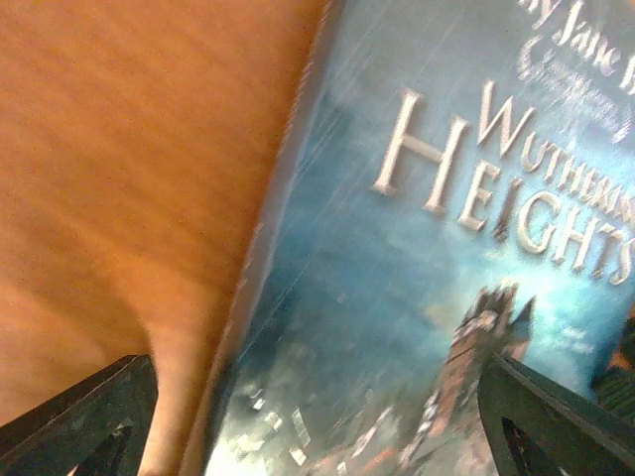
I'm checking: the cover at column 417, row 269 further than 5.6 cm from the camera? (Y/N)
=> Y.
